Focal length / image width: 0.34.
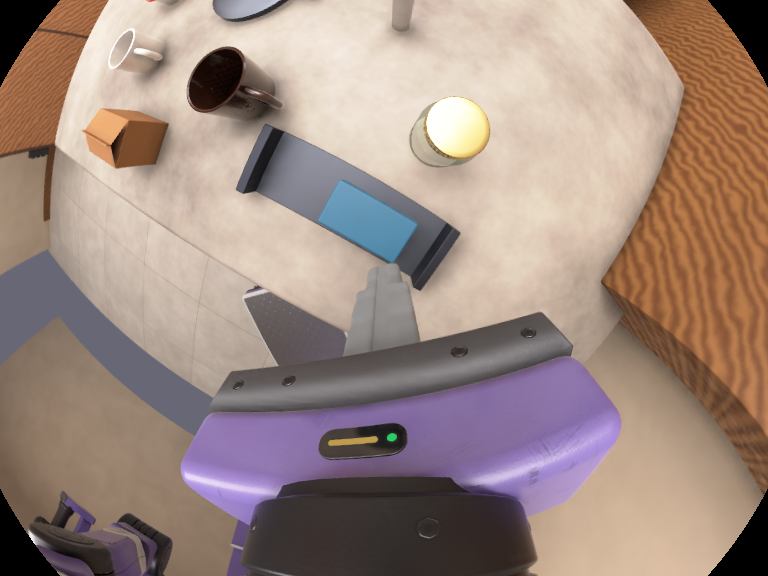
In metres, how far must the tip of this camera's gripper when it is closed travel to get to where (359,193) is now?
0.15

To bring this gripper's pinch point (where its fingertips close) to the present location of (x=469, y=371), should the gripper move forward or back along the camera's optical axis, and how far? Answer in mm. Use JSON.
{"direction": "back", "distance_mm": 127}

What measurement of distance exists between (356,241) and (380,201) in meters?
0.06

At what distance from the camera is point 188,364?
1731 mm

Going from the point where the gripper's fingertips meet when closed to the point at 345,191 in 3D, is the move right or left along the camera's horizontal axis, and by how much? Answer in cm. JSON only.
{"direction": "left", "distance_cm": 4.7}

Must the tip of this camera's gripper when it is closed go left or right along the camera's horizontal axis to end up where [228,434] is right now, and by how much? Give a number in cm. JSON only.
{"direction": "left", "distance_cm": 4.3}

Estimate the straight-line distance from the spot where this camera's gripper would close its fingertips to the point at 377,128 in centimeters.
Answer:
24.7

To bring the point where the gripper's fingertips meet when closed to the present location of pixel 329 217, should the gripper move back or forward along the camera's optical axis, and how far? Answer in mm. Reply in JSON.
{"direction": "forward", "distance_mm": 118}

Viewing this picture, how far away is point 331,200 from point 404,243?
0.10 m

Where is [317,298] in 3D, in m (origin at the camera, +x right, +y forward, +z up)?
(-0.109, 0.417, -0.017)

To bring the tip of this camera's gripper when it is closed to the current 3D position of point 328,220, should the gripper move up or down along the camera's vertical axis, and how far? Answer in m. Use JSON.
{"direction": "up", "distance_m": 0.077}

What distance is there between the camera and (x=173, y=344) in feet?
5.41

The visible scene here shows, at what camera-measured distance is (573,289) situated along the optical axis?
1.342 ft

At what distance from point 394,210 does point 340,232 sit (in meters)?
0.07

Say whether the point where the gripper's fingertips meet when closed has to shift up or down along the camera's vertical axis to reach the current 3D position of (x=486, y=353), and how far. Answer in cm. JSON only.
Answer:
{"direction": "down", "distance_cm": 2.2}

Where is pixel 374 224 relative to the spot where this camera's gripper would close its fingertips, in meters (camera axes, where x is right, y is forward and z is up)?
(-0.013, 0.122, 0.071)

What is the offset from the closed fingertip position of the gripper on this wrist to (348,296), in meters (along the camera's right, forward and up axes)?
(-0.059, 0.230, -0.019)

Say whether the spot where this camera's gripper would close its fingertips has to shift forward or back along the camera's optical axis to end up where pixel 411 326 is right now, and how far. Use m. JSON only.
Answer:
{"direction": "back", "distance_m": 0.083}

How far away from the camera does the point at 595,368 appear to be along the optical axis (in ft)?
2.08

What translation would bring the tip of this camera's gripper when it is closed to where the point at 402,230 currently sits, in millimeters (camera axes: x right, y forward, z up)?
(20, 125, 64)
